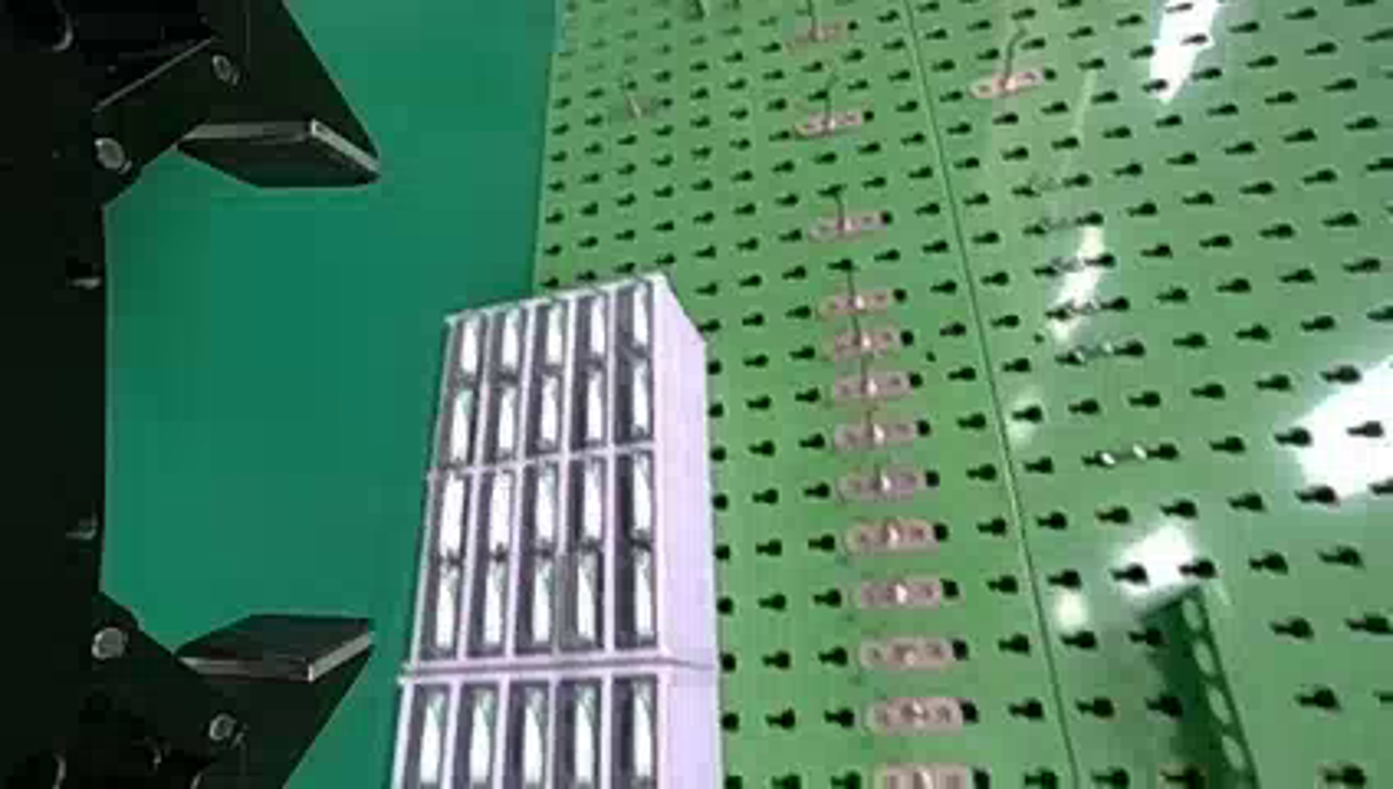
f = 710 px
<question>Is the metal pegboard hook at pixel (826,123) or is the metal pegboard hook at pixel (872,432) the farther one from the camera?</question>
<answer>The metal pegboard hook at pixel (826,123).</answer>
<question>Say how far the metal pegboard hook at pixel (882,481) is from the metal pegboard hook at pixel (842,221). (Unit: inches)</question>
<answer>Roughly 12 inches.</answer>
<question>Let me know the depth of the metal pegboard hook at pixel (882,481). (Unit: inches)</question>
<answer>Roughly 26 inches.</answer>
